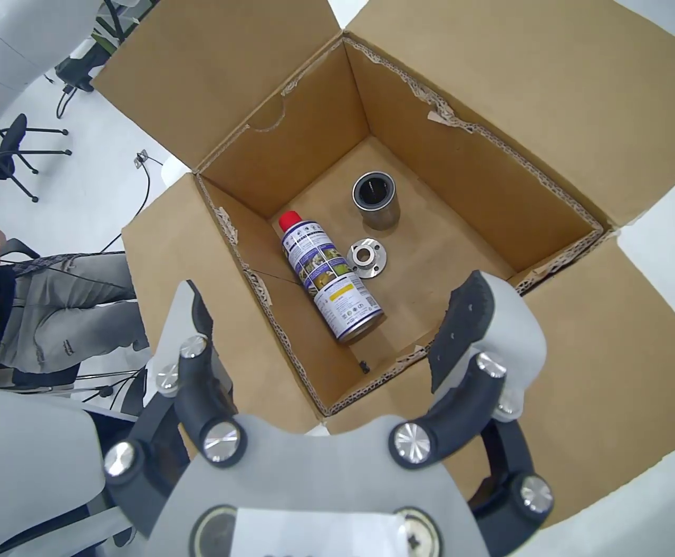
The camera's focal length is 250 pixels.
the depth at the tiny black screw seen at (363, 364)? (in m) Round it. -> 0.32 meters
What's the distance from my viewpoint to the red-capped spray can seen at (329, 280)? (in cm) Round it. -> 30 centimeters
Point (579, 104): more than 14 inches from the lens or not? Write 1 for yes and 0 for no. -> 0
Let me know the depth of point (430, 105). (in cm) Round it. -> 22 centimeters
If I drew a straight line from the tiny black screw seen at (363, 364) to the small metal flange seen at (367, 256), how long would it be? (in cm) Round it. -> 15 centimeters
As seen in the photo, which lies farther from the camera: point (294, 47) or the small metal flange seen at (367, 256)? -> the small metal flange seen at (367, 256)
